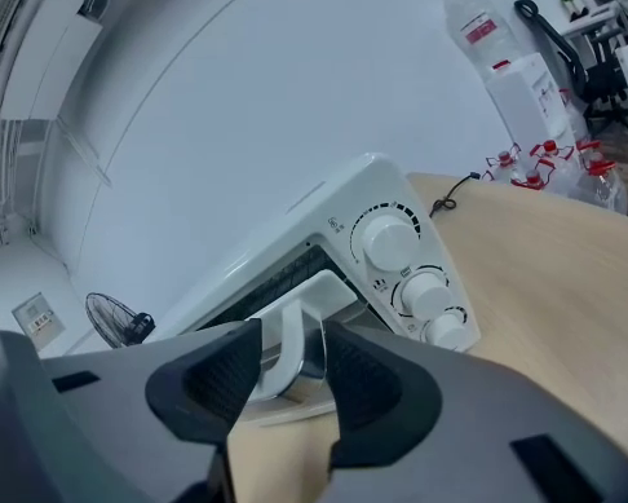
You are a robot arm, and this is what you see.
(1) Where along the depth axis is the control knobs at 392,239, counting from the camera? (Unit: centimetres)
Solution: 13.3 cm.
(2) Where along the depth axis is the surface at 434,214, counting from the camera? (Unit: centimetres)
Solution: 49.1 cm.
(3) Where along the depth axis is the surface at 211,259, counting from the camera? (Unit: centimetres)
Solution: 116.1 cm.
